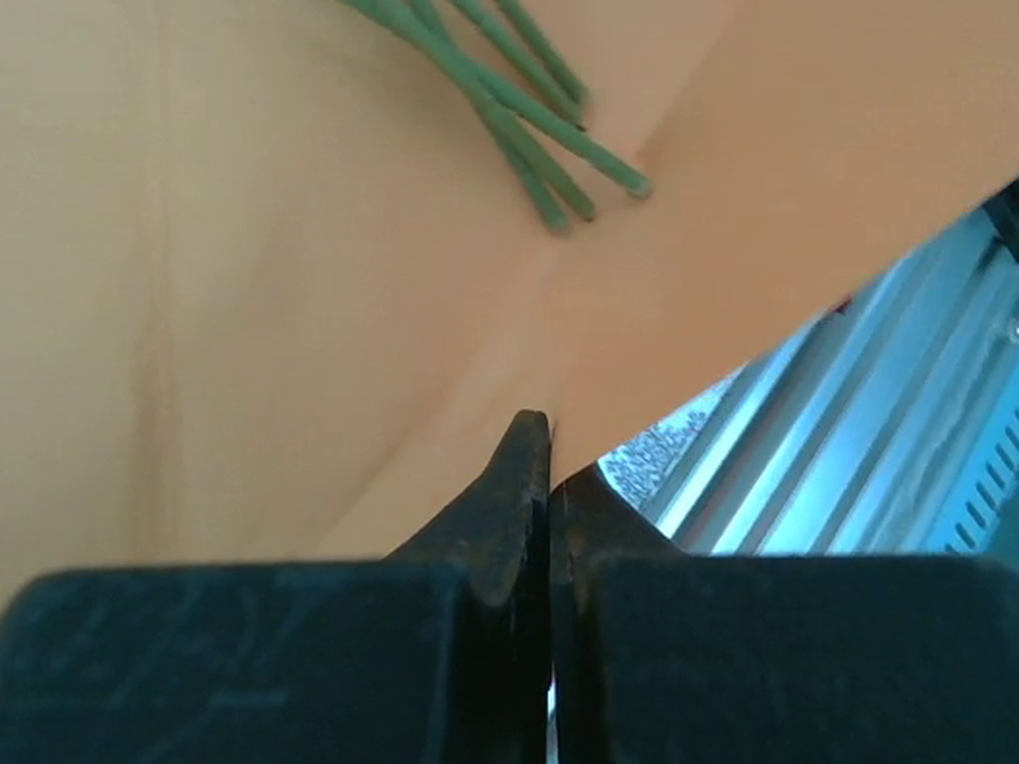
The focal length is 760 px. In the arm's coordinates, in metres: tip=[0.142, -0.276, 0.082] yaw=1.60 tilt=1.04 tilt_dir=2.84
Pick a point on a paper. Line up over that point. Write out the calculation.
Paper: at (222, 259)
Spot straight below the gripper: (430, 424)
Gap right in the picture ~ -0.055 m
Gap up in the picture ~ 0.042 m
Picture right, in the arm's axes = (cos(yaw), sin(yaw)) = (cos(1.60), sin(1.60)) = (-0.029, 1.000)
Picture up, in the arm's axes = (-sin(yaw), cos(yaw)) = (-1.000, -0.029)
Move = gap right * picture right + gap up * picture up = -0.055 * (-0.029, 1.000) + 0.042 * (-1.000, -0.029) = (-0.040, -0.056) m
Target = tip + move = (0.142, -0.276) + (-0.040, -0.056) = (0.102, -0.332) m
Length of the move = sqrt((-0.040)**2 + (-0.056)**2) = 0.069 m
Lined up before the move (within 0.02 m)? 0.069 >= 0.02, so no
